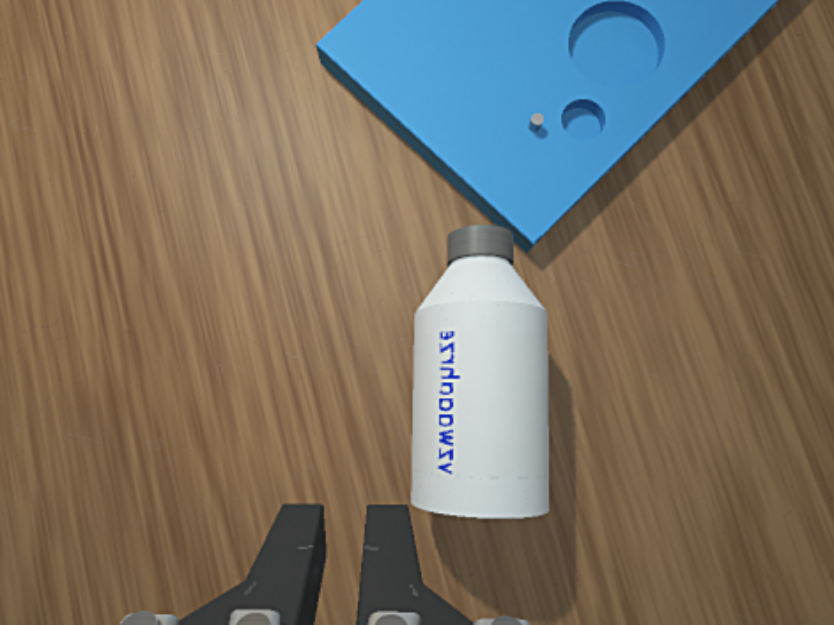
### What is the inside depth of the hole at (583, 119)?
about 7 mm

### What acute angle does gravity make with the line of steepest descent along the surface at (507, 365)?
about 76 deg

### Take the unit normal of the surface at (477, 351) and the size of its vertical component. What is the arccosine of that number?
about 9 deg

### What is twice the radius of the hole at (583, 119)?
about 22 mm

